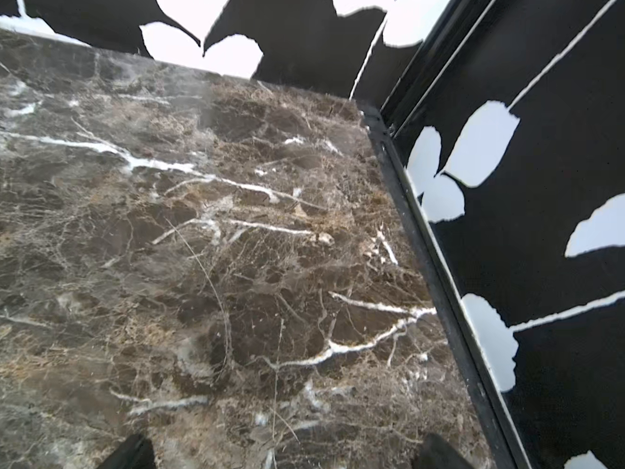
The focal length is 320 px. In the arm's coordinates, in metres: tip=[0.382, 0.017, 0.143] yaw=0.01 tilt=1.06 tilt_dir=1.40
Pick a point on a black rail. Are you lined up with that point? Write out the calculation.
Black rail: at (439, 277)
Where the gripper would land if lowered straight down: (219, 464)
Gap right in the picture ≈ 0.224 m
Gap up in the picture ≈ 0.168 m
Picture right, in the arm's axes = (cos(yaw), sin(yaw)) = (cos(0.01), sin(0.01)) = (1.000, 0.010)
Picture up, in the arm's axes = (-sin(yaw), cos(yaw)) = (-0.010, 1.000)
Move = gap right · picture right + gap up · picture up = 0.224 · (1.000, 0.010) + 0.168 · (-0.010, 1.000) = (0.222, 0.170) m
New position = tip + move = (0.382, 0.017) + (0.222, 0.170) = (0.604, 0.187) m
Distance to move = √(0.222² + 0.170²) = 0.280 m
Lined up (within 0.02 m)? 0.280 ≥ 0.02, so no
